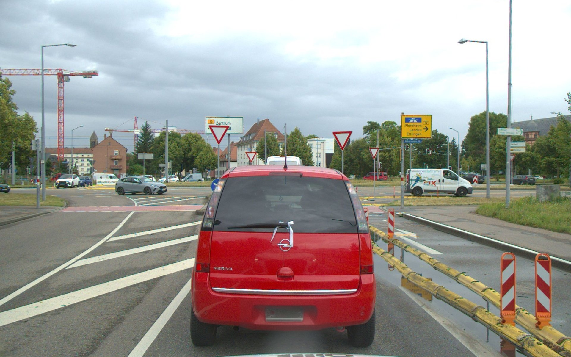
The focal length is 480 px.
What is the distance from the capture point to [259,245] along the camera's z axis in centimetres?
391

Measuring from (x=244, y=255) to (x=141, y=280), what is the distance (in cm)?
377

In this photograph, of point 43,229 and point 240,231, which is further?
point 43,229

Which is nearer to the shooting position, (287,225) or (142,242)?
(287,225)

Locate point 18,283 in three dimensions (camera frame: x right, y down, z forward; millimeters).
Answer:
(-4021, 1530, 7121)

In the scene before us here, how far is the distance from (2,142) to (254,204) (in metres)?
35.6

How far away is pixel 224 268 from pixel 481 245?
29.3 feet

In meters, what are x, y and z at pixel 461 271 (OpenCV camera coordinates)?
(2.73, 1.45, 7.67)

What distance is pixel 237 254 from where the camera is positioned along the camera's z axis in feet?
12.8

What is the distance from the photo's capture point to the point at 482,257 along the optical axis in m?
9.49

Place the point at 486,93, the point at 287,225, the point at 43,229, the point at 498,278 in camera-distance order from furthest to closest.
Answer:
the point at 486,93
the point at 43,229
the point at 498,278
the point at 287,225

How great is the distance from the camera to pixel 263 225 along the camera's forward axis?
154 inches

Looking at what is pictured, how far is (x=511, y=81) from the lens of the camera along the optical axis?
18558 mm

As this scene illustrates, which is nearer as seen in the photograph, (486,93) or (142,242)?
(142,242)

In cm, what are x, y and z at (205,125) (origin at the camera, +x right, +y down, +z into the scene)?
(-400, -224, 2261)

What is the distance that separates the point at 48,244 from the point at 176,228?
11.9 feet

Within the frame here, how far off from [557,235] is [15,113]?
115ft

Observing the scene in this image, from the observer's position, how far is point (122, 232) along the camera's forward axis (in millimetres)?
13541

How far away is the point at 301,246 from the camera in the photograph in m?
3.92

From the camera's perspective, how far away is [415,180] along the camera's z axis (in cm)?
3490

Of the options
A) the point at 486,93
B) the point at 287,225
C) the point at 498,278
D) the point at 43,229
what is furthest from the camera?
the point at 486,93

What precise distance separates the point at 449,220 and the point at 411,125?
27.2 ft

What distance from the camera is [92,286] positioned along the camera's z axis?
22.4 ft
